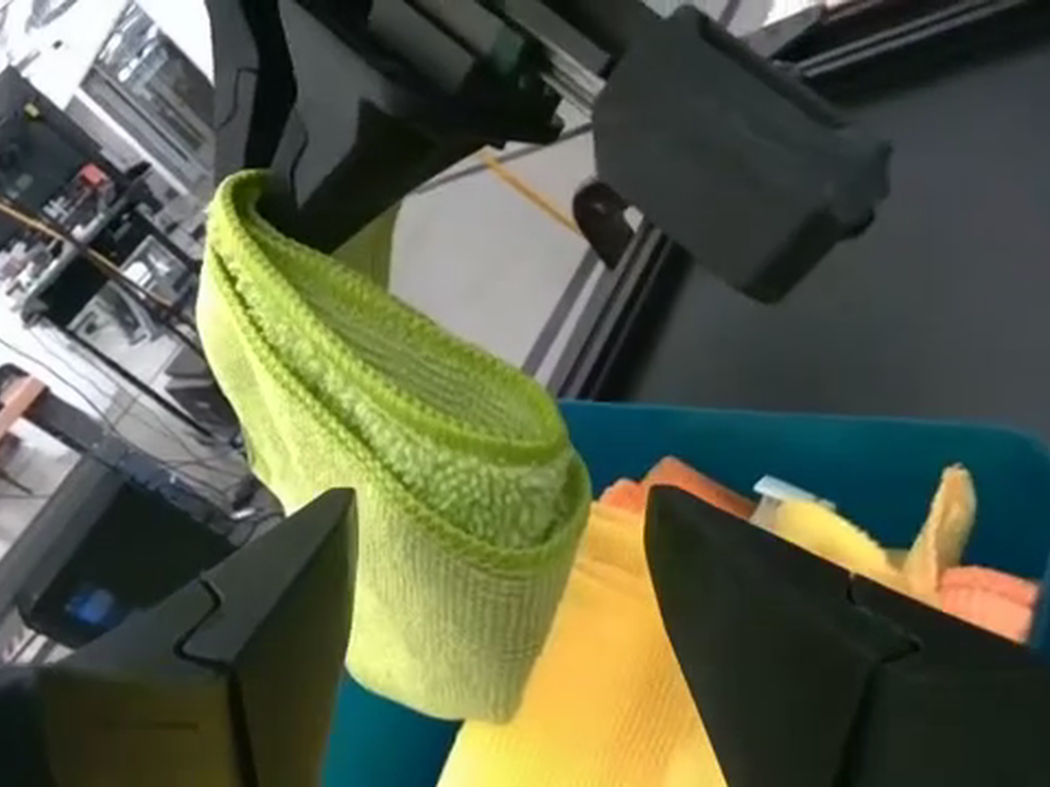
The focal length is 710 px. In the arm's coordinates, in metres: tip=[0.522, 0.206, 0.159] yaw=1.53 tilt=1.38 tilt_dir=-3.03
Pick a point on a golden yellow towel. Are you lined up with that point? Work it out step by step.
Golden yellow towel: pixel (613, 635)
Where the gripper would land, going straight down: (510, 527)
Offset right in the picture ~ -0.020 m (measured parallel to the ground, though from here the point appears right of the landing spot)
Offset up in the picture ~ 0.039 m (measured parallel to the ground, though from here the point appears below the landing spot)
Picture right, in the arm's axes = (cos(yaw), sin(yaw)) = (cos(1.53), sin(1.53)) = (0.041, 0.999)
Picture up, in the arm's axes = (-sin(yaw), cos(yaw)) = (-0.999, 0.041)
Move = offset right * picture right + offset up * picture up = -0.020 * (0.041, 0.999) + 0.039 * (-0.999, 0.041) = (-0.040, -0.018) m
Target = tip + move = (0.522, 0.206) + (-0.040, -0.018) = (0.482, 0.188) m
Length of the move = sqrt((-0.040)**2 + (-0.018)**2) = 0.044 m
Lined up (within 0.02 m)? 0.044 >= 0.02, so no
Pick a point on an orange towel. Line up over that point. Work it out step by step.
Orange towel: pixel (992, 591)
Where the gripper would land, going straight down: (510, 527)
Offset right in the picture ~ 0.057 m
Offset up in the picture ~ 0.002 m
Picture right, in the arm's axes = (cos(yaw), sin(yaw)) = (cos(1.53), sin(1.53)) = (0.041, 0.999)
Picture up, in the arm's axes = (-sin(yaw), cos(yaw)) = (-0.999, 0.041)
Move = offset right * picture right + offset up * picture up = 0.057 * (0.041, 0.999) + 0.002 * (-0.999, 0.041) = (0.000, 0.057) m
Target = tip + move = (0.522, 0.206) + (0.000, 0.057) = (0.522, 0.263) m
Length of the move = sqrt(0.000**2 + 0.057**2) = 0.057 m
Lined up before the move (within 0.02 m)? 0.057 >= 0.02, so no
